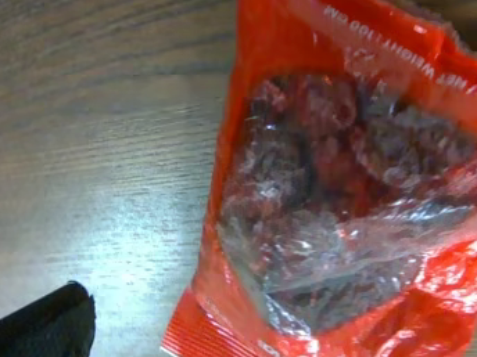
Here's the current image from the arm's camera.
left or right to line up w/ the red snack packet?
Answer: Right
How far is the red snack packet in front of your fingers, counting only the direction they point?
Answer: 2.1 centimetres
